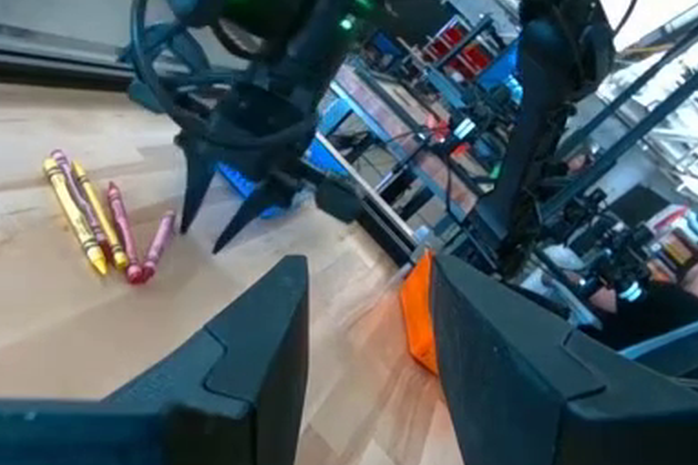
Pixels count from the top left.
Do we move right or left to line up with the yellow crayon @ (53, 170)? left
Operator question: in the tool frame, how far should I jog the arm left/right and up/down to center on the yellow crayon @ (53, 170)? 18.6 cm left and 6.7 cm down
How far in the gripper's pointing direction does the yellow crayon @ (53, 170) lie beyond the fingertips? 26.6 cm
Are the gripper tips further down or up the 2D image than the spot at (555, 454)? up
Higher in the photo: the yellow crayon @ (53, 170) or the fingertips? the yellow crayon @ (53, 170)
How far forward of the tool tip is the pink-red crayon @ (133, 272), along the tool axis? 22.8 cm
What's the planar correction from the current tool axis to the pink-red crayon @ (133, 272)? 12.8 cm left and 12.1 cm down
